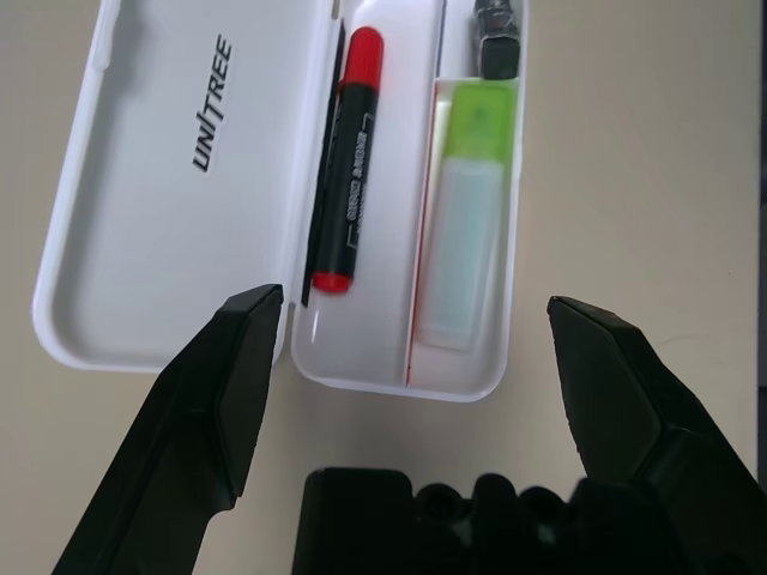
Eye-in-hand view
**Question:** To crop this photo so the red cap located at (x=366, y=44) is cut out but the lid stays in, which side should be trimmed: left or right?
**Answer:** right

**Question:** If I poke the left side of the lid, as seen in the image, does it move closer to the green cap located at (x=481, y=126)?
**Answer:** yes

**Question:** A curtain is lowered over the photo from its top edge. Which of the lid or the red cap located at (x=366, y=44) gets covered first?
**Answer:** the red cap

**Question:** Once the picture is rotated 180 degrees, which would have the larger top-origin y pixel value, the red cap located at (x=366, y=44) or the lid?
**Answer:** the red cap

